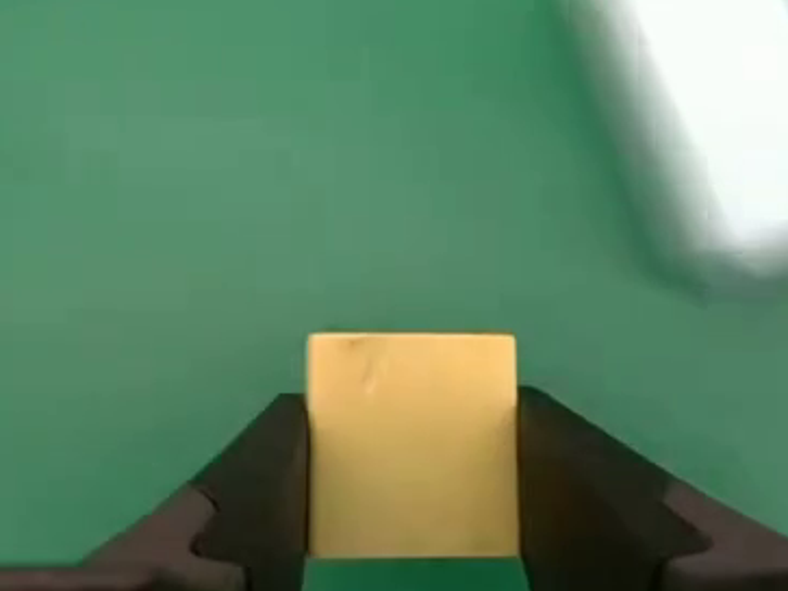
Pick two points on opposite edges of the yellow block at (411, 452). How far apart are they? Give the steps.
Physical size ≈ 2.9 cm
Edge pixels: (410, 332), (413, 554)
Size in pixels = √((413 − 410)² + (554 − 332)²) = 222 px
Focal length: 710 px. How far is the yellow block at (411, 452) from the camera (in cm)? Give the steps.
Depth = focal length × physical size ÷ size in pixels = 710 × 2.9 ÷ 222 = 9.3 cm
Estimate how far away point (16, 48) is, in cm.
14.4
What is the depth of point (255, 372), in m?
0.129
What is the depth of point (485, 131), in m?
0.130
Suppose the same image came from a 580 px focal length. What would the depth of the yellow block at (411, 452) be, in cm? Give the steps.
Depth = focal length × physical size ÷ size in pixels = 580 × 2.9 ÷ 222 = 7.6 cm
